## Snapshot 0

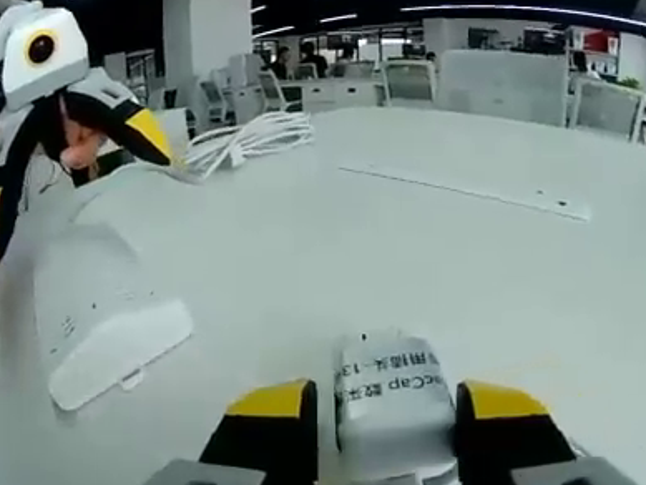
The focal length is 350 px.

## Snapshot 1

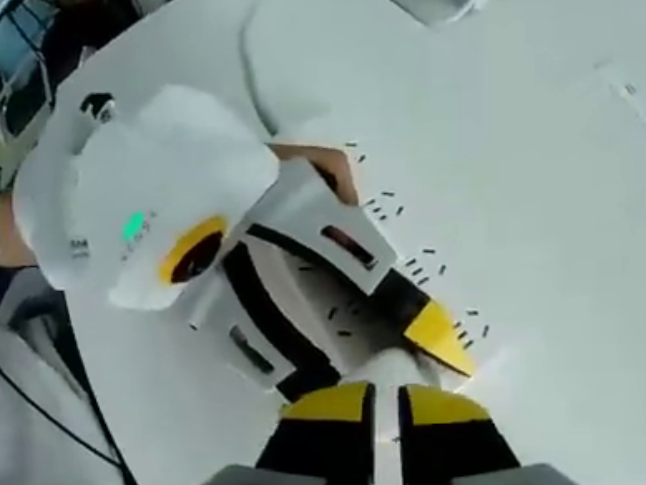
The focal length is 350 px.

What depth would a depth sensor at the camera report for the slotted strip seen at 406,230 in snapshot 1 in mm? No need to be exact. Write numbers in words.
two hundred seven millimetres
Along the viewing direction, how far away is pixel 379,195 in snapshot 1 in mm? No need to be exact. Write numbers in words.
two hundred twenty-one millimetres
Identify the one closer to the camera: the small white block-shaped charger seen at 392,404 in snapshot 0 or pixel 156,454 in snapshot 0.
the small white block-shaped charger seen at 392,404 in snapshot 0
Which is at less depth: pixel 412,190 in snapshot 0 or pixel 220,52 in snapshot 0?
pixel 412,190 in snapshot 0
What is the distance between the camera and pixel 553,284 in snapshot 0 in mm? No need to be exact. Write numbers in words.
one hundred seventy-eight millimetres
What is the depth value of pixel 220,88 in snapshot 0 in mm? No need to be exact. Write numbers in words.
three thousand seven hundred seventy-four millimetres
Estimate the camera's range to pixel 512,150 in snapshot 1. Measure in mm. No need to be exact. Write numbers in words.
two hundred thirty-nine millimetres
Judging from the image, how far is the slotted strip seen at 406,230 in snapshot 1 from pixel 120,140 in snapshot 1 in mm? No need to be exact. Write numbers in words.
one hundred sixty-three millimetres
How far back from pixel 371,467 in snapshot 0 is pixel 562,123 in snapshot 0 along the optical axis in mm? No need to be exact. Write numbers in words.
seven hundred fifty-three millimetres
